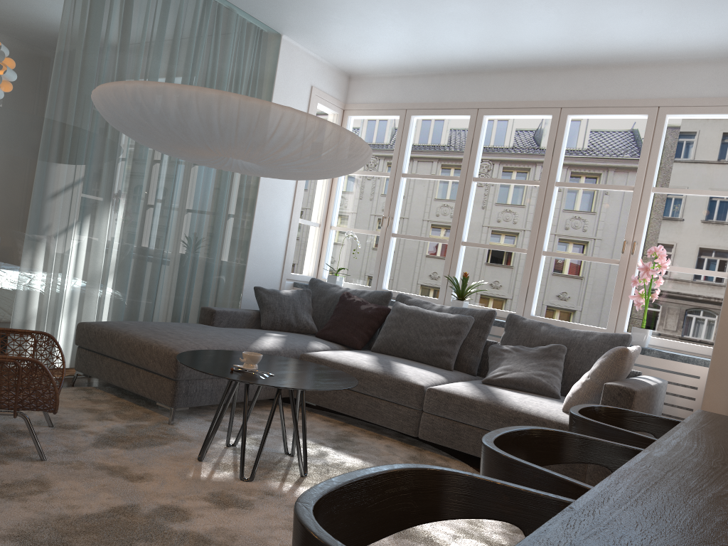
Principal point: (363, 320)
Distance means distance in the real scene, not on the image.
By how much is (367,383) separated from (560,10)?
8.53ft

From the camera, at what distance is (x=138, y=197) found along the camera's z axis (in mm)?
4291

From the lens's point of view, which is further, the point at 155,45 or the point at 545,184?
the point at 545,184

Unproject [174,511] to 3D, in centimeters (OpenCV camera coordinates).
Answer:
(-69, 70, 230)

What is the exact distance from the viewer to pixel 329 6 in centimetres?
441

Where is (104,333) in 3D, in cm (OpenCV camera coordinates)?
(-153, 8, 371)

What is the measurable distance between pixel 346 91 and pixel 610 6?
8.95 feet

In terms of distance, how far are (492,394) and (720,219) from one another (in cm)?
5662

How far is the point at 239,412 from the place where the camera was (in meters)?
3.90

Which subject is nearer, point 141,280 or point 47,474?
point 47,474

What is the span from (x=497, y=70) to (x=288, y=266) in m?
2.40

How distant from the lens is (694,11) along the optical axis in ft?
11.9

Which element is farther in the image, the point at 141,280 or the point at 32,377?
the point at 141,280

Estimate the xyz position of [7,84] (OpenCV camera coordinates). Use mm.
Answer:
(-1977, -1309, 3485)

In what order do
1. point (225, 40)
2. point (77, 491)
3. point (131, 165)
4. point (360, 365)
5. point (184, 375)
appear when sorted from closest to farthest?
point (77, 491) → point (184, 375) → point (360, 365) → point (131, 165) → point (225, 40)

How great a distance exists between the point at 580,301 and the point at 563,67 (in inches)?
2187

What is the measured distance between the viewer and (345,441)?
11.9 ft

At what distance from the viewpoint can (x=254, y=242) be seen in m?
5.26

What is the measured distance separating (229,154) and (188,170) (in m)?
1.64

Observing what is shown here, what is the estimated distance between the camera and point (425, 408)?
3.62 meters

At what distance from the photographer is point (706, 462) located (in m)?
1.44

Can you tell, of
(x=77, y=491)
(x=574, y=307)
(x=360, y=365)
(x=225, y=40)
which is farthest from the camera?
(x=574, y=307)

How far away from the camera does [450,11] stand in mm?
4170
